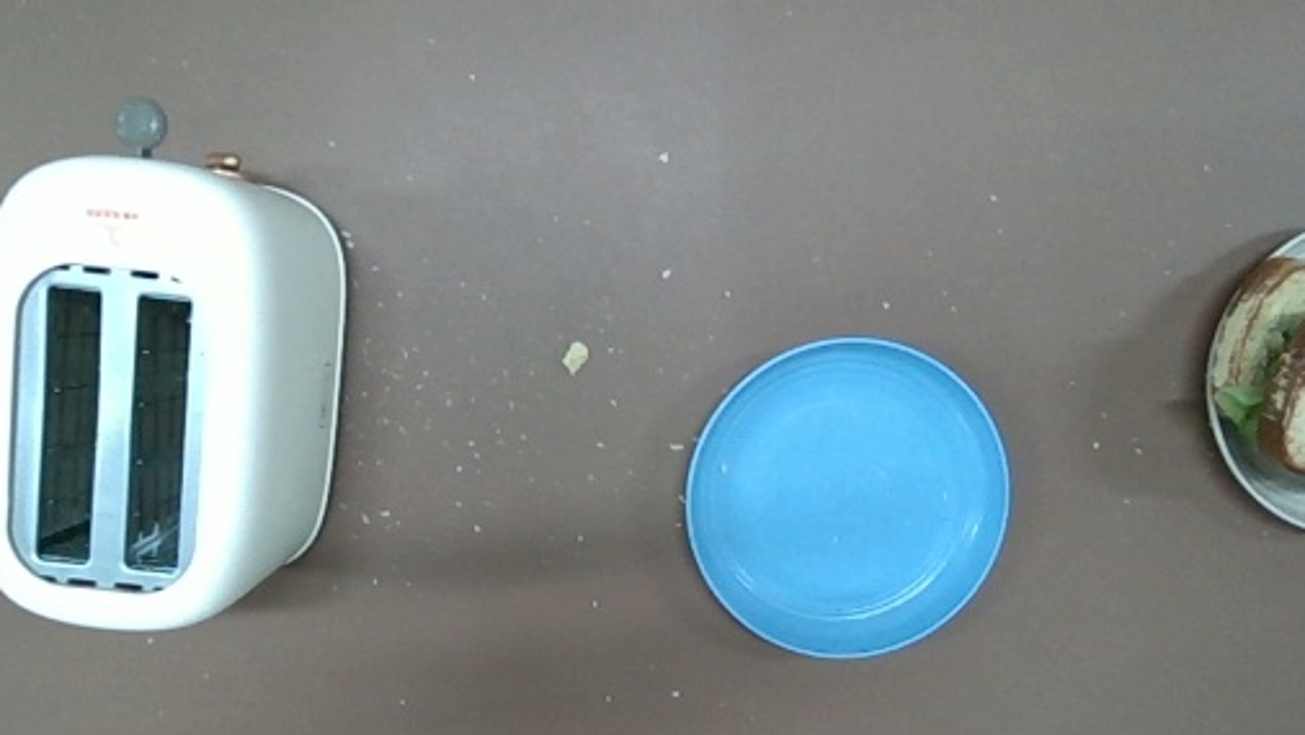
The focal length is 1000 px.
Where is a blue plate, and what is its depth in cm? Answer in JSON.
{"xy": [852, 470], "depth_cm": 62.1}
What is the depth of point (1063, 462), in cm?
62.6
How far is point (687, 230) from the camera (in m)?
0.61
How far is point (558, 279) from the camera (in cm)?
61.0
